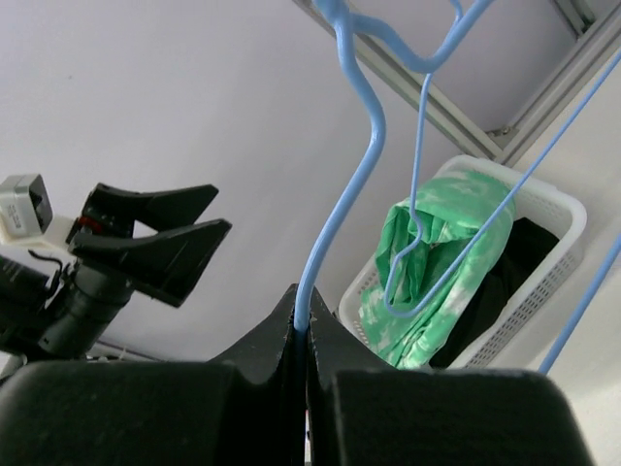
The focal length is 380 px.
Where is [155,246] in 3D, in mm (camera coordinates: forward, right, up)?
(306, -125, -8)

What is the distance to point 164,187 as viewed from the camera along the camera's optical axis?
645mm

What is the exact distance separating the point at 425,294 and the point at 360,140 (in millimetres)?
314

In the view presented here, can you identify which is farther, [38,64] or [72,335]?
[38,64]

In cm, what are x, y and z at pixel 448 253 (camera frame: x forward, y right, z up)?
(48.3, 17.6, -2.2)

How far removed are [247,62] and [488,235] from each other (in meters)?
0.433

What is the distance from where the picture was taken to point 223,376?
33 mm

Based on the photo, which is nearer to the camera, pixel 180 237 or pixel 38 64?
pixel 180 237

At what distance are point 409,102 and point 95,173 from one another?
0.510 metres

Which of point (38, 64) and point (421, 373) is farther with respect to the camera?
point (38, 64)

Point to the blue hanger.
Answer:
(342, 204)

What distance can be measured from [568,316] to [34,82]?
2.599 feet

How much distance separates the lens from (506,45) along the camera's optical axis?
2.215 feet

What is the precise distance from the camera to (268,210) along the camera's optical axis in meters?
0.707

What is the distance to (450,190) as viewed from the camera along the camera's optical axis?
44.7cm

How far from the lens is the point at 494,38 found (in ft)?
2.177

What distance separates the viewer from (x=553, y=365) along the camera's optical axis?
1.540 ft

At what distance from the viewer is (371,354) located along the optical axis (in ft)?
0.268
